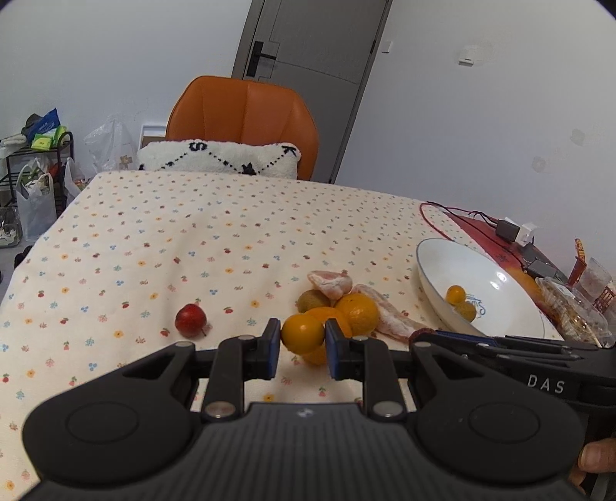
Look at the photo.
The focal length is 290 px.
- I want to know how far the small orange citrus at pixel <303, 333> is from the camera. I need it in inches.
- Around 5.6in.
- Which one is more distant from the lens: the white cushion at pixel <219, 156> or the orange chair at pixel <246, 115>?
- My answer is the orange chair.
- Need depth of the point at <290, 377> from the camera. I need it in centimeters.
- Around 19.0cm.
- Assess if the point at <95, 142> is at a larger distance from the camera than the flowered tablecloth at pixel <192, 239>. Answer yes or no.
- Yes
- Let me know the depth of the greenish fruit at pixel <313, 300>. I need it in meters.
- Approximately 0.232m.
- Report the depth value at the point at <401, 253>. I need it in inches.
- 15.4in.
